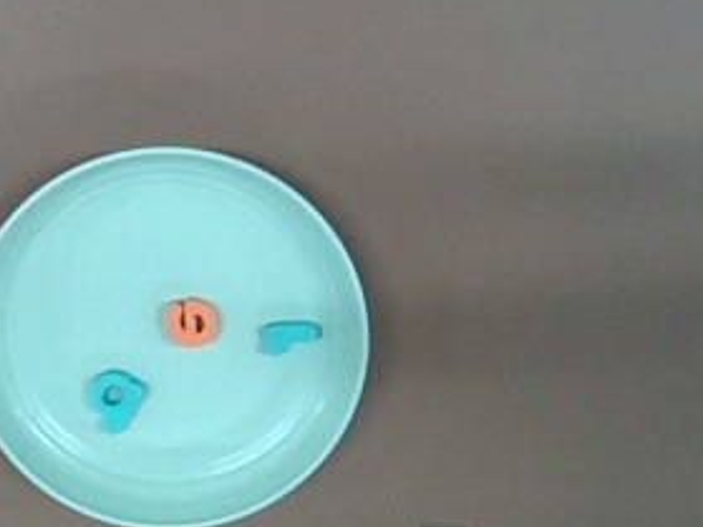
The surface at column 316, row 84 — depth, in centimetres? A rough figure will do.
Looks like 48 centimetres.

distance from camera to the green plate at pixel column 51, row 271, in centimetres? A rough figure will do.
The green plate at pixel column 51, row 271 sits about 47 centimetres away.

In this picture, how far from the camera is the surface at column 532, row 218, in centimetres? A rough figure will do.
It's about 51 centimetres away.

